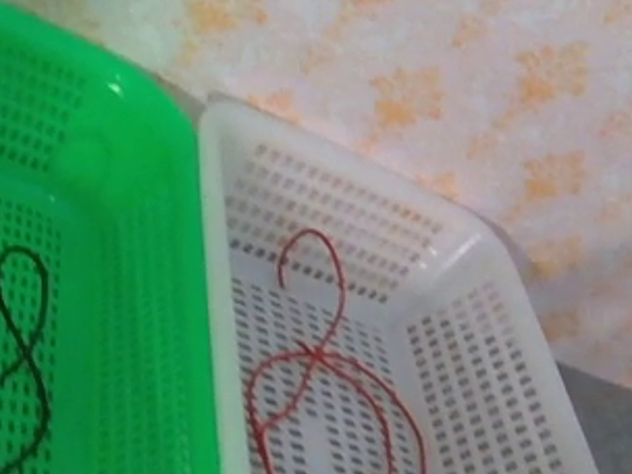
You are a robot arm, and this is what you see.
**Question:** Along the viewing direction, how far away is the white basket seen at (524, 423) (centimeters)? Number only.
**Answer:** 53.4

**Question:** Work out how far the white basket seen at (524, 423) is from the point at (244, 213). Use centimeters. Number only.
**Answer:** 23.1

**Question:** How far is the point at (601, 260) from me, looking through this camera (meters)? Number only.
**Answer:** 0.700

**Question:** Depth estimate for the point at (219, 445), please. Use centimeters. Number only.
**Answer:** 33.7

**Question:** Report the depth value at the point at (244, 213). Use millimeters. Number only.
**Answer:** 556

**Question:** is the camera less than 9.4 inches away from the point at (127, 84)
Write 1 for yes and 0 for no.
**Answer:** 0

